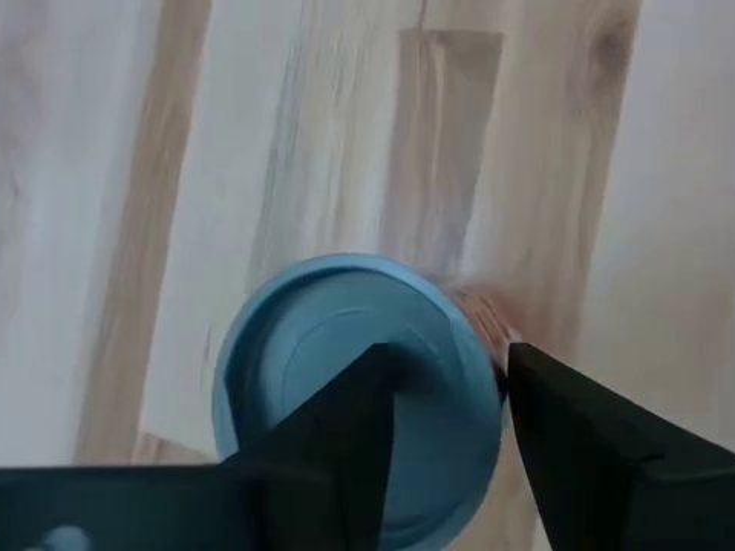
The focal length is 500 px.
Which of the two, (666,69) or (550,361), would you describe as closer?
(550,361)

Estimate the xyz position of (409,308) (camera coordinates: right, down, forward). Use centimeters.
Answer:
(0.9, 0.7, 10.6)

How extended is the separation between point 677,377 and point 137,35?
0.27 meters

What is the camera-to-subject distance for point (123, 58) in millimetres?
244

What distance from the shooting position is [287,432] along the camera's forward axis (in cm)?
6.8

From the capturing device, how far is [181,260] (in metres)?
0.23

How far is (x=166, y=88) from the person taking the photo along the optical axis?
234mm

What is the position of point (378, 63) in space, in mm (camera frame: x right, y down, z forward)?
(5, -85, 199)

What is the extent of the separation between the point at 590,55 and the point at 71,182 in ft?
0.79

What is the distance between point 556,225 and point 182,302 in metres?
0.16

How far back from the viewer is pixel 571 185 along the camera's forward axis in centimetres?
17.2

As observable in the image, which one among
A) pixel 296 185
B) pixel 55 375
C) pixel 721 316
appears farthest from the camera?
pixel 55 375

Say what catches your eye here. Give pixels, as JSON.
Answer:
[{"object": "smooth pale blue round lid", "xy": [337, 368]}]

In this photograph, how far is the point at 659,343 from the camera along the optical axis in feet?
0.52

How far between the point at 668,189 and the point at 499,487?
0.12 metres

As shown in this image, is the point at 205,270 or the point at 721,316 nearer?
the point at 721,316

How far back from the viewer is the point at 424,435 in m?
0.10

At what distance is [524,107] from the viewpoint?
17.9 centimetres
